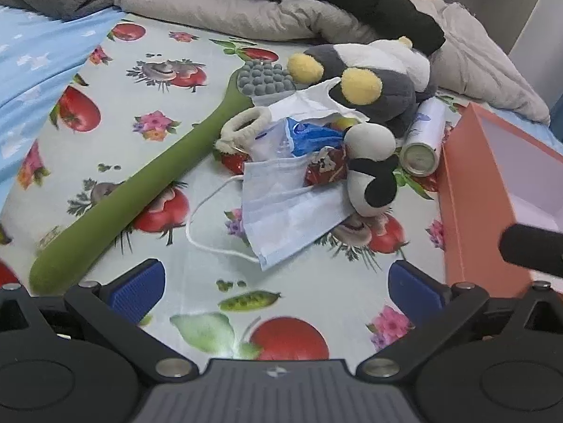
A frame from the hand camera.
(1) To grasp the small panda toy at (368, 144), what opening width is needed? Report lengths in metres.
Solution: Something like 0.055 metres.
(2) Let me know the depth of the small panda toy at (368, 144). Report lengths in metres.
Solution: Estimated at 0.384 metres.
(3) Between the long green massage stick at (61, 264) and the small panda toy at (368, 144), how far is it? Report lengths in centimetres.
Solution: Roughly 33.1 centimetres in a straight line.
